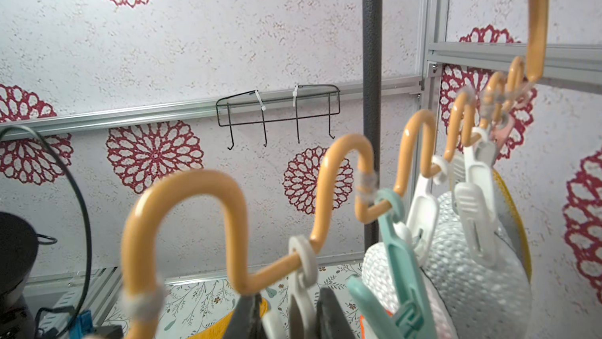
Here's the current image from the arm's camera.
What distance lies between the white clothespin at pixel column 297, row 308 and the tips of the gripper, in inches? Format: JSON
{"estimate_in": 0.6}
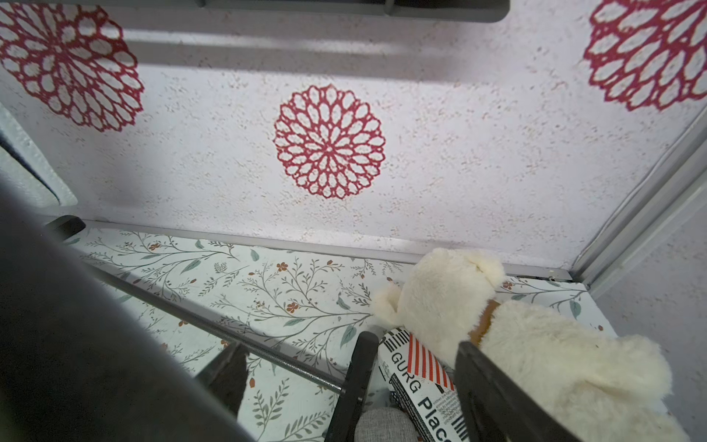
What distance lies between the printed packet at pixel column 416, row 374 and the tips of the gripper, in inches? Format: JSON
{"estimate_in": 8.6}
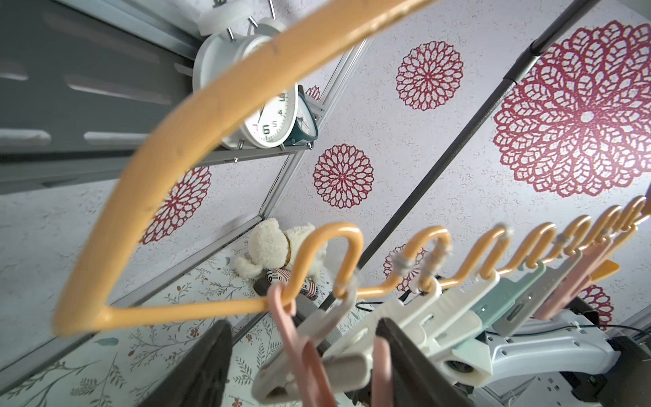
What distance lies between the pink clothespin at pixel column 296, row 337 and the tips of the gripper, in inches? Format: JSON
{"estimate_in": 0.3}
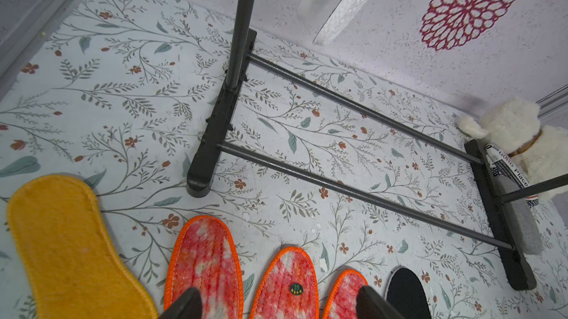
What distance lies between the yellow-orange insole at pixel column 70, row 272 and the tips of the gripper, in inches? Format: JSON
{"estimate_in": 8.3}
